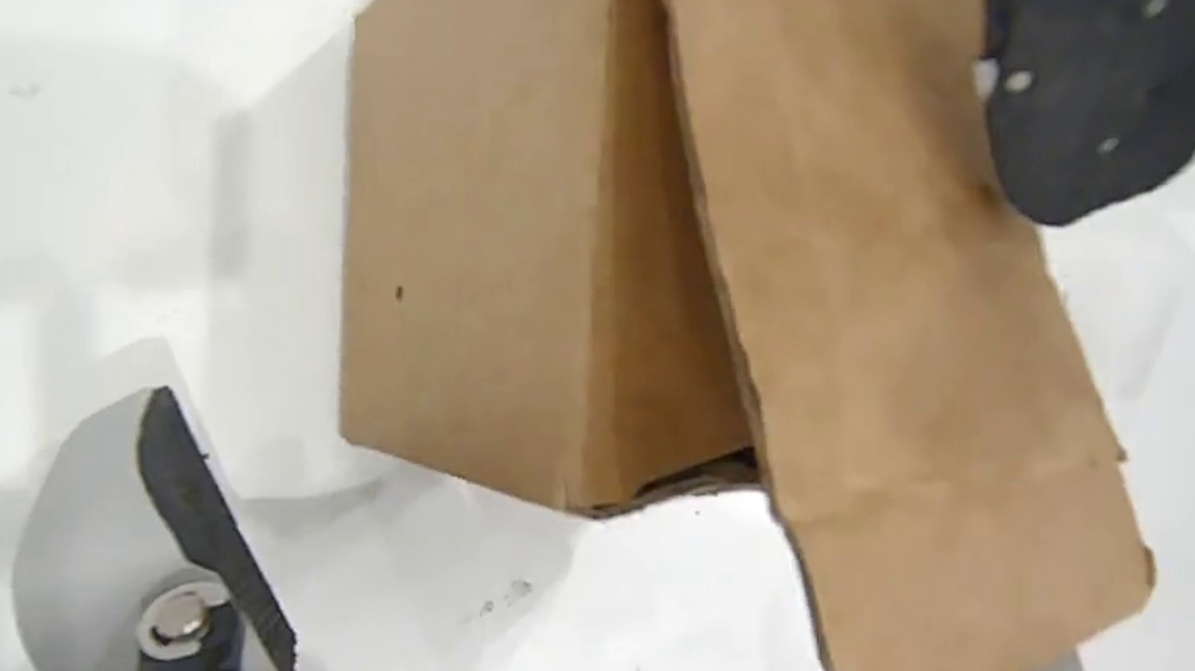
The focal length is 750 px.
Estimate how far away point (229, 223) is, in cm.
12.9
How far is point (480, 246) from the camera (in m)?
0.093
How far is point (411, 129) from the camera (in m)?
0.113
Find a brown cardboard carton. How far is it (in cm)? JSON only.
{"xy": [678, 217], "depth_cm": 7.5}
